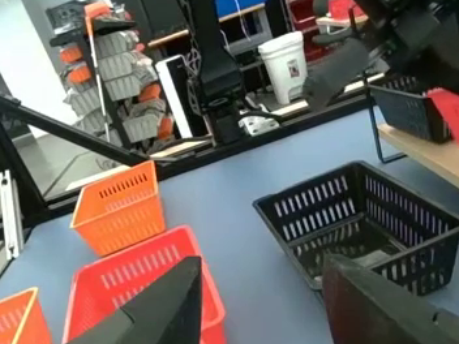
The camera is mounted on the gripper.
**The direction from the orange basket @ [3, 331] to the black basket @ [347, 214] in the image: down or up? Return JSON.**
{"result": "up"}

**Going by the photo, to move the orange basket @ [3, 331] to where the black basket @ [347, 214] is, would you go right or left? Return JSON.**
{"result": "right"}

